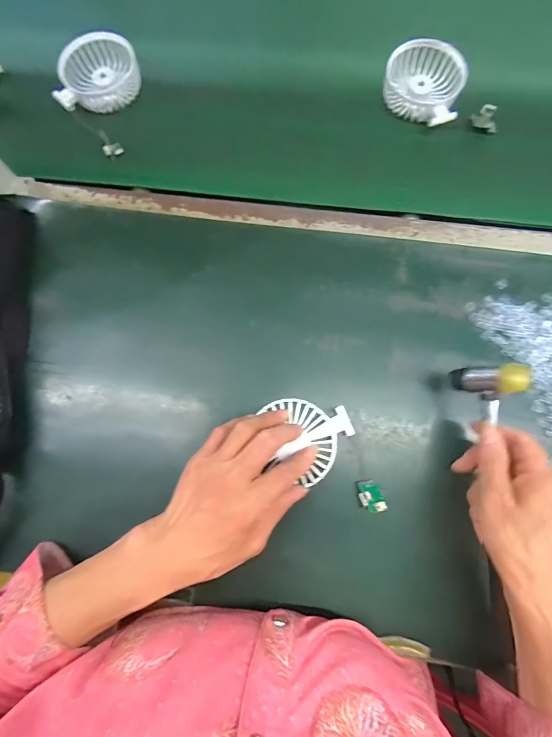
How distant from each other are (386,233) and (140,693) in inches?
17.69

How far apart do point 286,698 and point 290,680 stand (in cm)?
1.1

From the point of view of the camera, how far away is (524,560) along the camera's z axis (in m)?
0.25

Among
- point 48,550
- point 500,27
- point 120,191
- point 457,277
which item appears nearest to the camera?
point 48,550

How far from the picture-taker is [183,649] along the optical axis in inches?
9.89

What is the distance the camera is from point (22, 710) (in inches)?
9.01

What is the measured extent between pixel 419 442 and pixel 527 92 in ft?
2.26

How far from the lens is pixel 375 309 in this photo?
1.245 feet

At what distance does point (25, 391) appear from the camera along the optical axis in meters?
0.36

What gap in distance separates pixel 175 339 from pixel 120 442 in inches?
4.78

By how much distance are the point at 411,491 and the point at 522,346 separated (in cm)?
18.6

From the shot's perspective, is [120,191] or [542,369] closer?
[542,369]

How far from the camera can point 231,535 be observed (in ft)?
0.85

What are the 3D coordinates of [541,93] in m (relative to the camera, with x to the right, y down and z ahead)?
(0.460, -0.476, 0.607)

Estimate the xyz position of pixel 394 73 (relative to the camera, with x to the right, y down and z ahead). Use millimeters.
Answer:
(139, -345, 410)

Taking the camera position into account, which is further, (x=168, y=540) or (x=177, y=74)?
(x=177, y=74)

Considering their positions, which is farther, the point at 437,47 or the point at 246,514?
the point at 437,47

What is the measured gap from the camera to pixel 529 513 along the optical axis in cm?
25.3

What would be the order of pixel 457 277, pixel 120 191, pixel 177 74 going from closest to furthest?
pixel 457 277, pixel 120 191, pixel 177 74

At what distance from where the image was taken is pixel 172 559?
0.26 meters

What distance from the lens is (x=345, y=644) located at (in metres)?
0.27

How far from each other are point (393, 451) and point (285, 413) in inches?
4.63

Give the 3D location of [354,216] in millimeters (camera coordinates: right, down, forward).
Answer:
(90, -173, 399)
